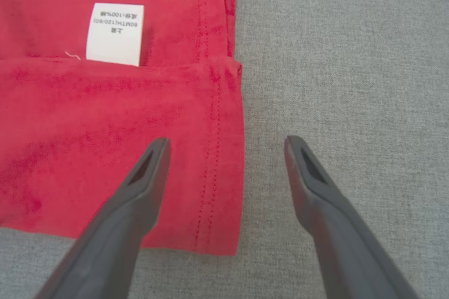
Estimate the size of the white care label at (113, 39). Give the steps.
Actual size ≈ 3.2 cm
Endpoints: (112, 62), (117, 4)
Size in pixels = √((117 - 112)² + (62 - 4)²) = 58 px
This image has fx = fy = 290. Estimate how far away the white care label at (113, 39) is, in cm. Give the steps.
Depth = focal length × actual size / size in pixels = 290 × 3.2 / 58 = 16.0 cm
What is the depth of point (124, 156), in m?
0.149
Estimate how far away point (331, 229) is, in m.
0.072
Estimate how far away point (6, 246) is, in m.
0.135
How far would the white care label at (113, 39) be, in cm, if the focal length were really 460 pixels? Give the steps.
Depth = focal length × actual size / size in pixels = 460 × 3.2 / 58 = 25.4 cm
